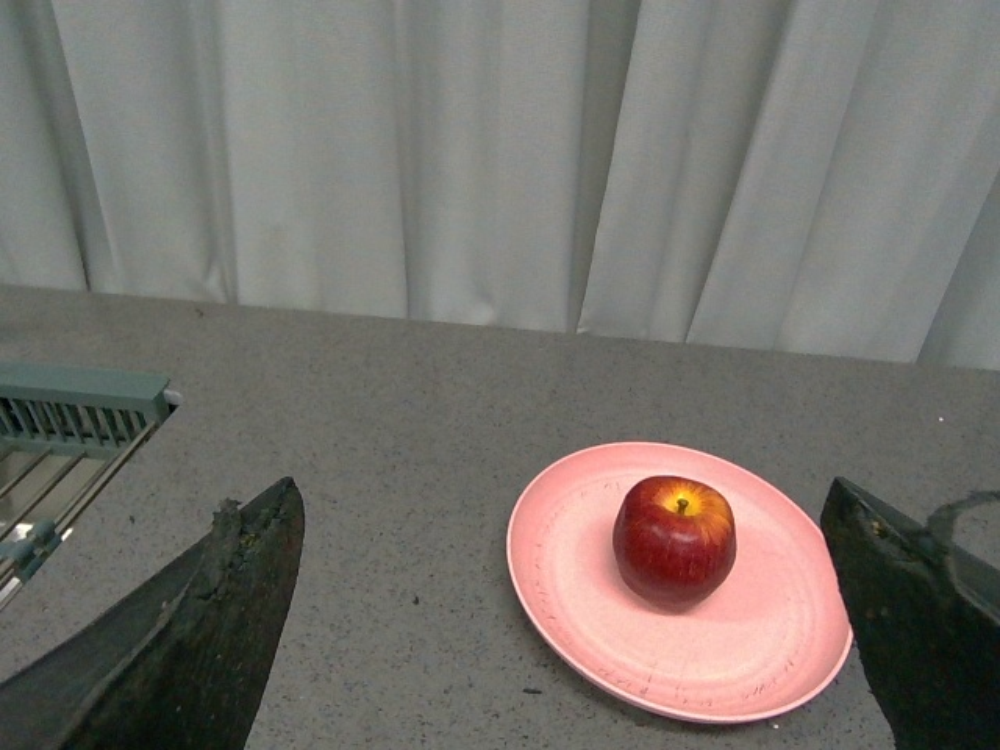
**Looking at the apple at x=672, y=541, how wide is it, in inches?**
Roughly 2.9 in.

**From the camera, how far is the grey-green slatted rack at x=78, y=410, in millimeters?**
I'd estimate 612 mm.

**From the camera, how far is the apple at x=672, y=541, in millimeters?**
Close to 369 mm.

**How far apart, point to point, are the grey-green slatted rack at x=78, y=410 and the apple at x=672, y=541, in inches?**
Roughly 22.7 in.

